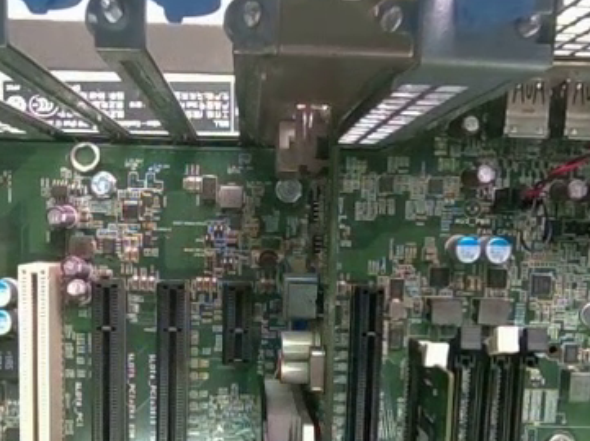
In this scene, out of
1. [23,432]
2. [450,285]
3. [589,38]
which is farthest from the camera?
[450,285]

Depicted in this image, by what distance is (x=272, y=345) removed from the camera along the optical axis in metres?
0.20

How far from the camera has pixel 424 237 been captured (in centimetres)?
20.9

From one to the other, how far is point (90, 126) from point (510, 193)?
0.13m

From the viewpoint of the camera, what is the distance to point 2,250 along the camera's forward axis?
19.8cm

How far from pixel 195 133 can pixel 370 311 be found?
0.08 meters

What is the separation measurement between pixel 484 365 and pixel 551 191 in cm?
5.9

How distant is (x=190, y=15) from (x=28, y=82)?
0.05m

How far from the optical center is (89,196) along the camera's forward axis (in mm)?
201

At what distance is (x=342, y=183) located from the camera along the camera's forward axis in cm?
20.6

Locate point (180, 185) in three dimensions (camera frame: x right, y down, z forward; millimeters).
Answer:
(-36, -11, 203)

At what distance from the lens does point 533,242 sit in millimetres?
211

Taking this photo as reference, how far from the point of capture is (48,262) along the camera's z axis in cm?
19.9

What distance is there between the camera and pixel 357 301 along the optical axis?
204 mm

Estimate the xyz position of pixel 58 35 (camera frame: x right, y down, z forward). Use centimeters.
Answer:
(-3.7, -2.9, 10.1)

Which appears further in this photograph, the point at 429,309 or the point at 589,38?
the point at 429,309

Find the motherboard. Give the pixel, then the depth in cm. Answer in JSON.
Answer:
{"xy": [162, 245], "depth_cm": 20.2}

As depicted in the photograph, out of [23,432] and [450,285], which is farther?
[450,285]
